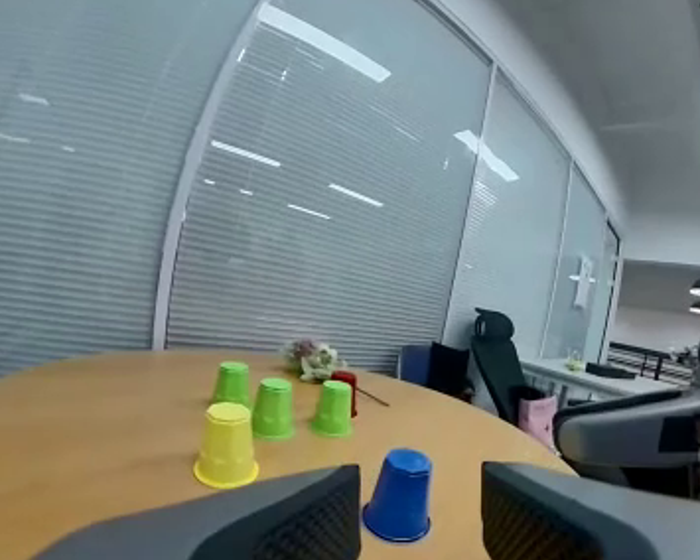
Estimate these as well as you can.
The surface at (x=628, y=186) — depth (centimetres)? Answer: 297.6 centimetres.
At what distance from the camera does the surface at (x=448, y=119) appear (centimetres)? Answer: 127.1 centimetres.
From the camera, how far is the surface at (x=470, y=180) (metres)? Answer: 1.353 metres.
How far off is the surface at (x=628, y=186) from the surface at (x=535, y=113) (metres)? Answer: 2.910 metres.
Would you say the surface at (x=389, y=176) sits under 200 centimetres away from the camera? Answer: Yes.
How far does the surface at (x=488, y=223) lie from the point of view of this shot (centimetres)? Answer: 143.2 centimetres.
